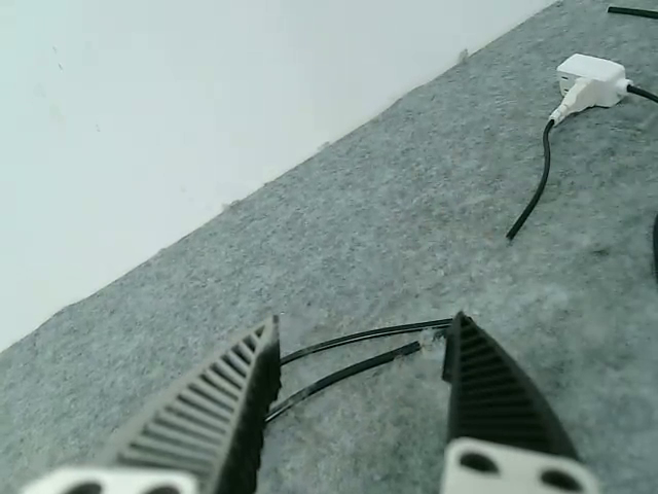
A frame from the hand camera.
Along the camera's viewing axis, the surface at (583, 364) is 215 mm out.
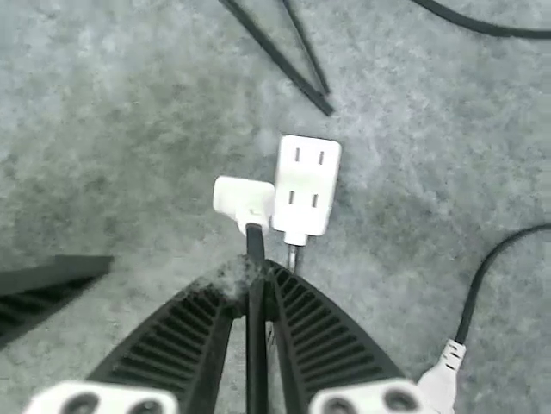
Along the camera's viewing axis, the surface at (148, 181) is 211 mm out.
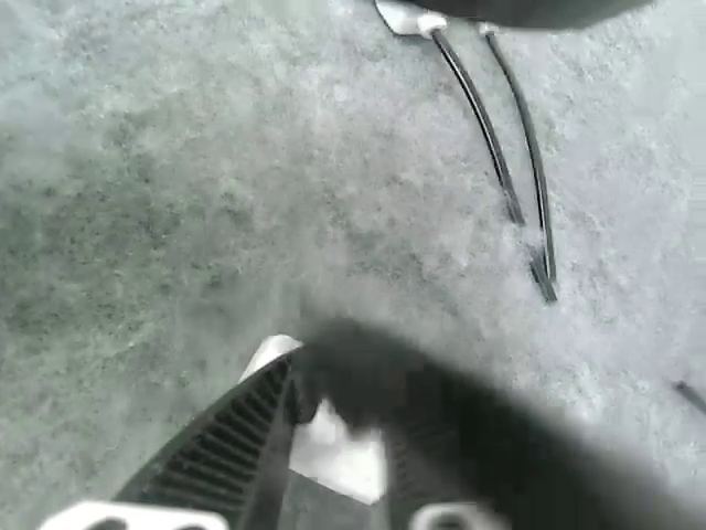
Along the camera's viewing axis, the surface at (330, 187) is 172 mm out.
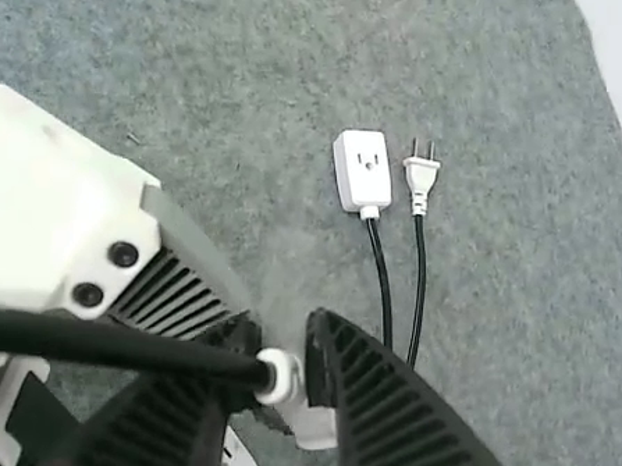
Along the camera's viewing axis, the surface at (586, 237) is 475 mm out.
